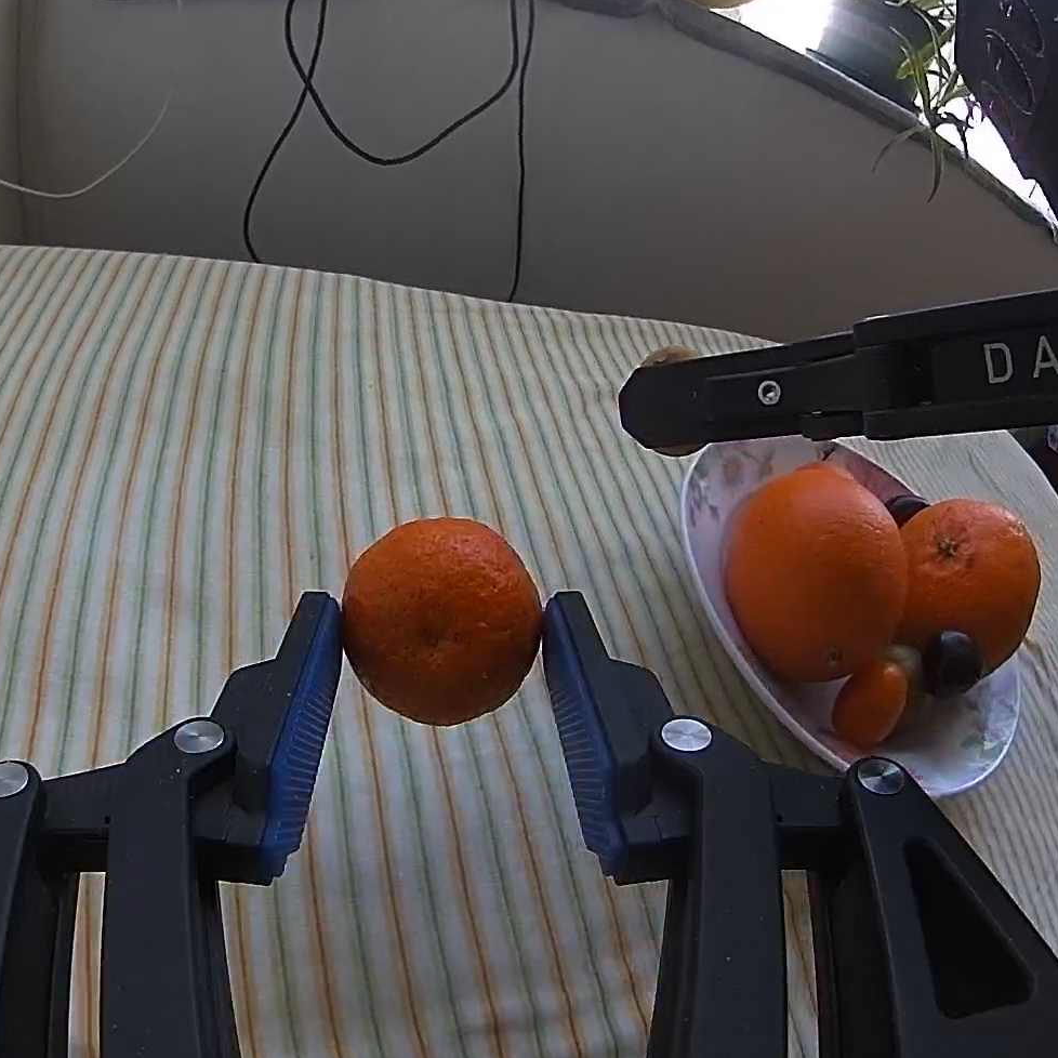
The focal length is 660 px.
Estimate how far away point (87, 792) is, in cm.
6.6
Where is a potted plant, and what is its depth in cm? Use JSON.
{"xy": [888, 11], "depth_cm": 40.4}
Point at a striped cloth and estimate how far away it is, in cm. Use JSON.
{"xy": [22, 500], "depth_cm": 19.1}
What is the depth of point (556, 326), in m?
0.34
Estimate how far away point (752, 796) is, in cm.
6.3
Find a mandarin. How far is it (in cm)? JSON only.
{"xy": [440, 635], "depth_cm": 10.9}
